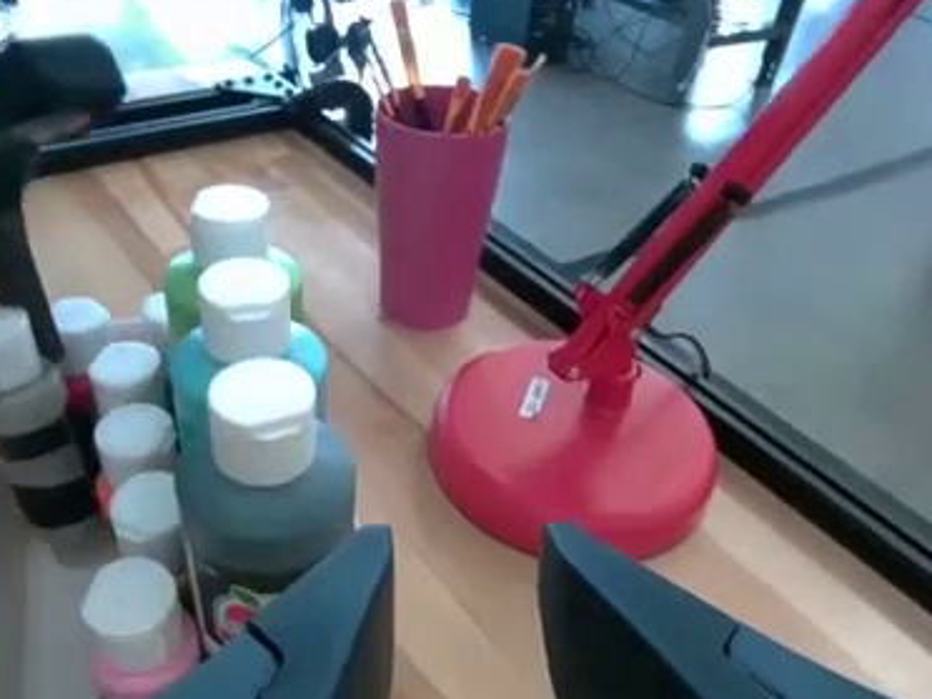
[request] Suppose a depth sensor read the pink cup as exactly as far away as the white cap located at (6, 357), and the reading for the white cap located at (6, 357) was accurate. Was the reading for the pink cup too low or too high?
[reply] too low
[request] Which way would a fan aimed from the white cap located at (6, 357) at the pink cup push the air, right or left as seen by the camera?
[reply] right
[request] Between the claim that the pink cup is further left than the white cap located at (6, 357) and the claim that the white cap located at (6, 357) is further left than the pink cup, which is mistaken, the first claim or the second claim?
[reply] the first claim
[request] If you index the photo as a matrix with rows counted from the top, does the pink cup sit in an earlier row than the white cap located at (6, 357)?
[reply] yes
[request] Working up from the photo's lower edge, would the white cap located at (6, 357) be met later than the pink cup?
[reply] no
